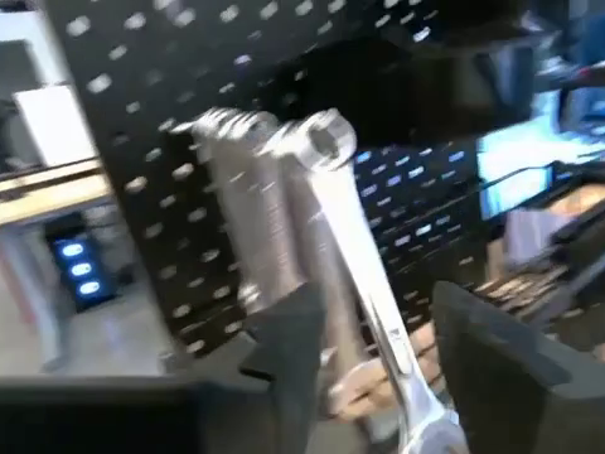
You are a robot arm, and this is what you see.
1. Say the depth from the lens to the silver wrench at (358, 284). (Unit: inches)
Approx. 6.0in
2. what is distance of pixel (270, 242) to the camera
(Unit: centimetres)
Approx. 19.0cm
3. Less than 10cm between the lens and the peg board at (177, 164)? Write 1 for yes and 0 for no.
0
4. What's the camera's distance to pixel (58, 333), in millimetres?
Approx. 2198mm
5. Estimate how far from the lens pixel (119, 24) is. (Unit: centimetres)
Approx. 20.5cm
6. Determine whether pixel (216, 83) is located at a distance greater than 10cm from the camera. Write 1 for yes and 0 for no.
1
